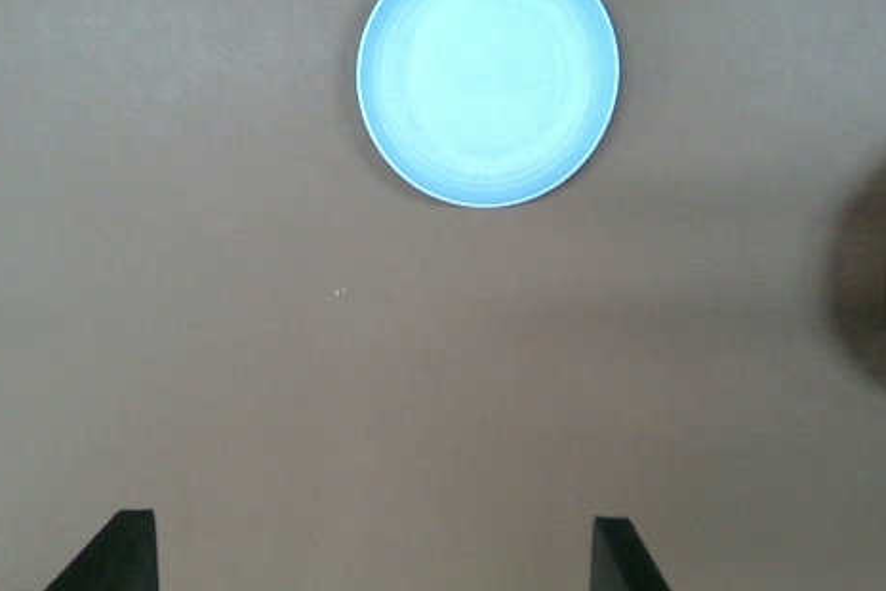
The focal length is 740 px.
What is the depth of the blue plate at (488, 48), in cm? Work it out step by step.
True size ~ 19.9 cm
Edges: (357, 73), (618, 73)
Apparent size = 618 - 357 = 261 px
Distance from the camera = focal length * true size / apparent size = 740 * 19.9 / 261 = 56.4 cm
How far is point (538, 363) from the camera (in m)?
0.64
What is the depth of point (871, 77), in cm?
57.4
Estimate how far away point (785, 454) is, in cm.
65.1
